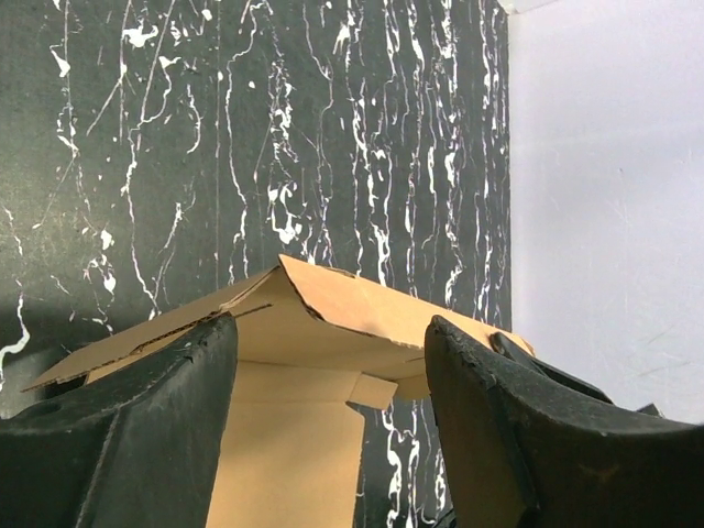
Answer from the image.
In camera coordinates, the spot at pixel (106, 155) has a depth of 233 mm.
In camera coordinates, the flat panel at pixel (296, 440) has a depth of 340 mm.
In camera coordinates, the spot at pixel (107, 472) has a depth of 65 mm.
